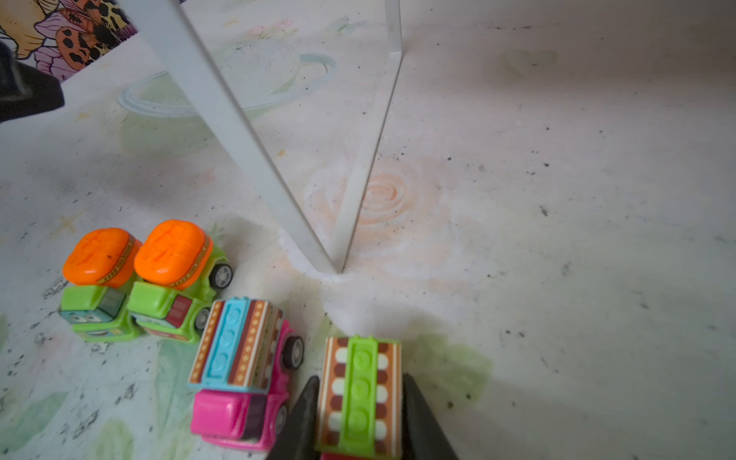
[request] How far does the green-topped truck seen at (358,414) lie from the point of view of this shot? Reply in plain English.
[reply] About 7.2 cm from the camera.
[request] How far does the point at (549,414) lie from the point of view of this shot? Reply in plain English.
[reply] About 9.1 cm from the camera.
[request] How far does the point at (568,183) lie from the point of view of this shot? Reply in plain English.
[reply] About 13.5 cm from the camera.
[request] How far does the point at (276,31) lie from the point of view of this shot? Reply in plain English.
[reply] About 31.5 cm from the camera.
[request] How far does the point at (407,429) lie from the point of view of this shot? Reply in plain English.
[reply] About 7.8 cm from the camera.
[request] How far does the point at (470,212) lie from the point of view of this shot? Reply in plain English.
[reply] About 13.7 cm from the camera.
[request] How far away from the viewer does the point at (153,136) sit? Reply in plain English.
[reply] The point at (153,136) sits about 24.5 cm away.
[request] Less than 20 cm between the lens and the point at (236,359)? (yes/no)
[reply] yes
